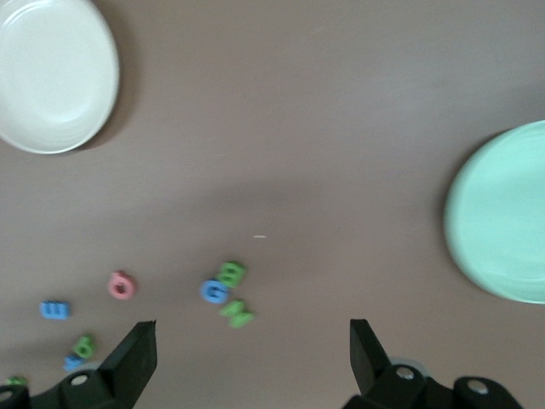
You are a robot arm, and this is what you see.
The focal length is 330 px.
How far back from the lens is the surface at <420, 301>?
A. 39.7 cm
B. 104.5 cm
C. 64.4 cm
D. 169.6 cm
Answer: A
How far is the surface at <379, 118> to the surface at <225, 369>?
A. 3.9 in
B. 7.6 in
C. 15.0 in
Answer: C
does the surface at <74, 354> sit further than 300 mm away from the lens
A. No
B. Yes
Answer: B
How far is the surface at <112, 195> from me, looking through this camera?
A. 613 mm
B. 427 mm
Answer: B
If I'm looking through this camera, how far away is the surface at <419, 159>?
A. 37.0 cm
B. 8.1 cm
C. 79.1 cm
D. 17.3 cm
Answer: A
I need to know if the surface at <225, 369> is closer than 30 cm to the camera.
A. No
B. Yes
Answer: A
